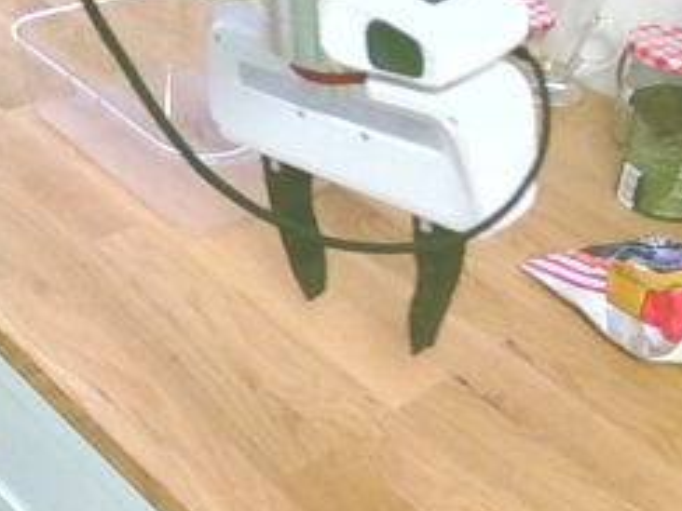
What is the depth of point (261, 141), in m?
0.605
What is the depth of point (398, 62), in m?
0.480
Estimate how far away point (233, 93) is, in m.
0.604
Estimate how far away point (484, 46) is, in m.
0.475
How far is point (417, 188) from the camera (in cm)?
52.9
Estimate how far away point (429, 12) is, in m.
0.479
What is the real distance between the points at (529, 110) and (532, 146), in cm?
1.7
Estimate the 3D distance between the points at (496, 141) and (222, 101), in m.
0.184
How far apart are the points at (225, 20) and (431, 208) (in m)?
0.154
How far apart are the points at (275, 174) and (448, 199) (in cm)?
13.5
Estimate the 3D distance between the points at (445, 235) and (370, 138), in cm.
6.2
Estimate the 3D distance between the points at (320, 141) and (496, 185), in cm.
10.8
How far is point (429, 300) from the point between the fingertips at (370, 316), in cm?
6.8
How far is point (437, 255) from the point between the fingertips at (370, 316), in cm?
9.2
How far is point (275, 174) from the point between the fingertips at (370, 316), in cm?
9.9
